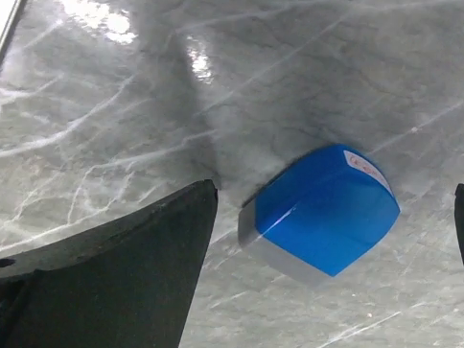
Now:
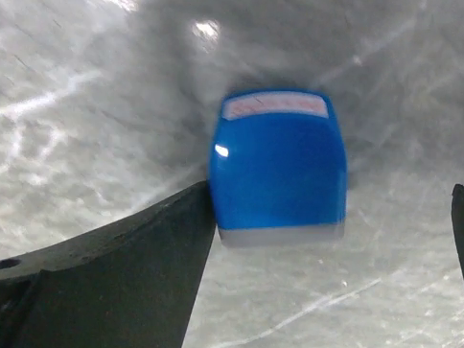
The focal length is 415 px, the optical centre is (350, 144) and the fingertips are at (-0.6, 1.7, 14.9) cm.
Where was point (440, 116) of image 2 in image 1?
out of view
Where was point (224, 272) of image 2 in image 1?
[268, 305]
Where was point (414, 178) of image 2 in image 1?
[443, 224]
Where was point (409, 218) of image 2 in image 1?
[434, 257]
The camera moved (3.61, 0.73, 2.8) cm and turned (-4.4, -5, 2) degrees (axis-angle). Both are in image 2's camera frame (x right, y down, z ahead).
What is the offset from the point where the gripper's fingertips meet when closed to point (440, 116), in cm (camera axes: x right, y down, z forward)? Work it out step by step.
Same point in image 1: out of view, so can't triangulate
Estimated depth ~ 14.6 cm
Right of the camera = (x - centre x) * depth / focal length = (440 - 350) * 14.6 / 415 = 3.2 cm
Down from the camera = (y - centre y) * depth / focal length = (116 - 144) * 14.6 / 415 = -1.0 cm
Offset = (right, down, depth) - fingertips = (3.2, -1.0, 14.6) - (-0.6, 1.7, 14.9) = (3.8, -2.7, -0.3) cm
Between the fingers? no
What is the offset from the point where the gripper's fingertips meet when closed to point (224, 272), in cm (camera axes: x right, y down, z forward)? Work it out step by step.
Same point in image 1: (268, 305)
Lens distortion: small
With the camera's turn undone = (268, 305) rotated by (4.4, 5, -2) degrees = (312, 270)
Parallax in x = 312 - 224 = 88 px
Pixels from centre = 312 - 350 = -38 px
Depth = (focal length * move right - pixels from centre * move ahead) / parallax = (415 * 3.61 - (-38) * 2.8) / 88 = (1498.15 - (-106.4)) / 88 = 1604.55 / 88 = 18.2 cm
Right of the camera = (x - centre x) * depth / focal length = (224 - 350) * 18.2 / 415 = -5.5 cm
Down from the camera = (y - centre y) * depth / focal length = (272 - 144) * 18.2 / 415 = 5.6 cm
Offset = (right, down, depth) - fingertips = (-5.5, 5.6, 18.2) - (-0.6, 1.7, 14.9) = (-4.9, 3.9, 3.3) cm
Between the fingers? no
